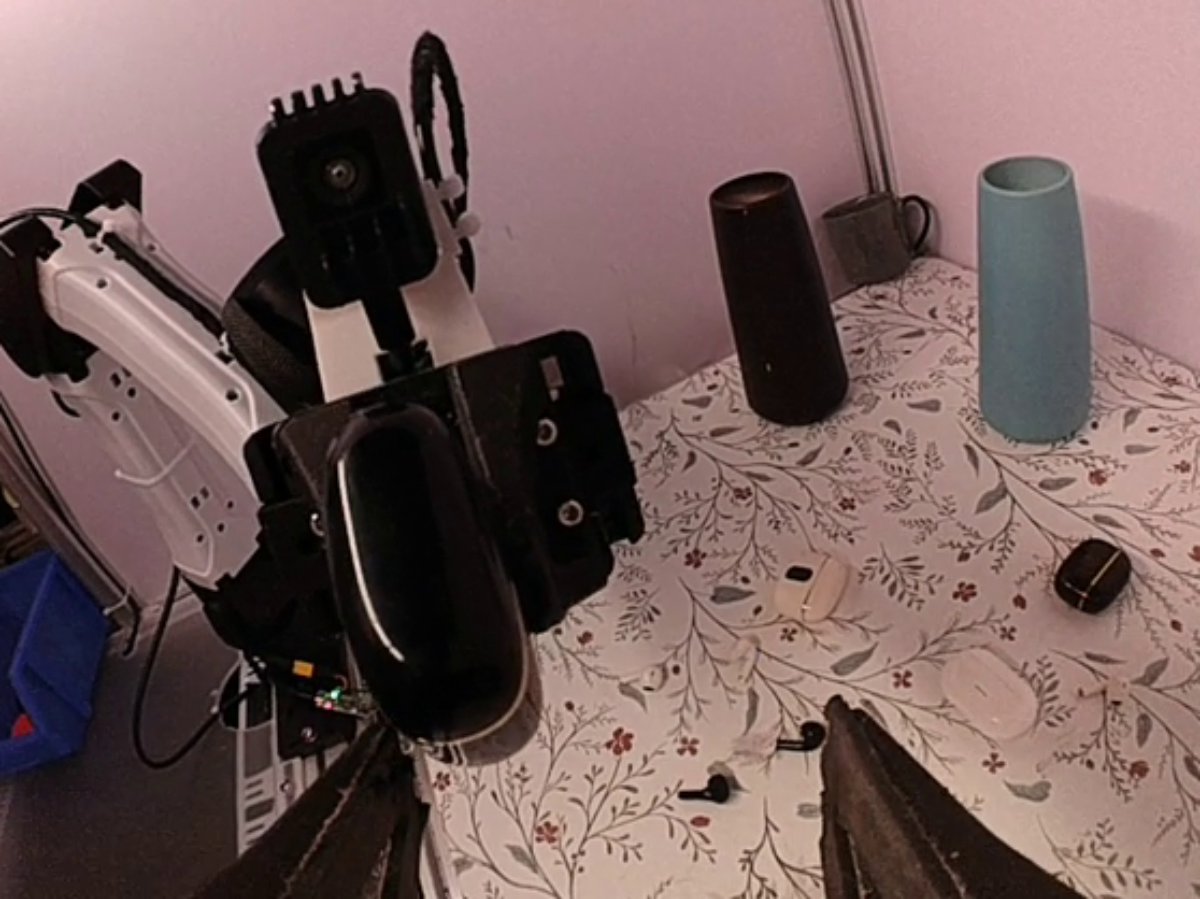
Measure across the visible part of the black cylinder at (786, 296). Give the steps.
Physical size ≈ 8.0 cm
Edges: (729, 311), (821, 288)
Apparent size = √((821 - 729)² + (311 - 288)²) = 95 px
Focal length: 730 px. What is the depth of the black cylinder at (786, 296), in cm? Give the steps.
Depth = focal length · physical size / apparent size = 730 · 8.0 / 95 = 61.5 cm
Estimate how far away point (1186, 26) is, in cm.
38.0
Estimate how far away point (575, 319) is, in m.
0.780
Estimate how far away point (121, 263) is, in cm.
31.4
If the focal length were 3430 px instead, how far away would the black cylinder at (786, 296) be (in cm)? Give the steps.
Depth = focal length · physical size / apparent size = 3430 · 8.0 / 95 = 288.8 cm
